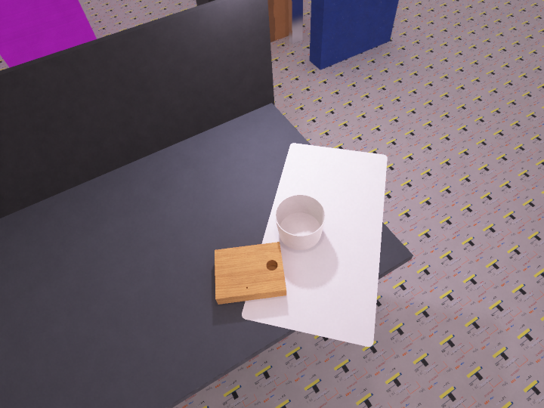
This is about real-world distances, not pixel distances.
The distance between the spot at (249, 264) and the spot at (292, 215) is 8.4 in.
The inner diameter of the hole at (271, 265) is 1.2 in.
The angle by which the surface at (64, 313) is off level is 0 degrees.
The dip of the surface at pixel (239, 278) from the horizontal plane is 0 degrees.
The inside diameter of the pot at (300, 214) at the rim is 5.3 in.
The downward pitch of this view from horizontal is 54 degrees.
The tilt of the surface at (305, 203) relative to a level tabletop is 86 degrees.
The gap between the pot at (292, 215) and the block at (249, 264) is 0.6 in.
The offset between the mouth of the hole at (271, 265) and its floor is 1.3 in.
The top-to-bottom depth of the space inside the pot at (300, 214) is 3.2 in.
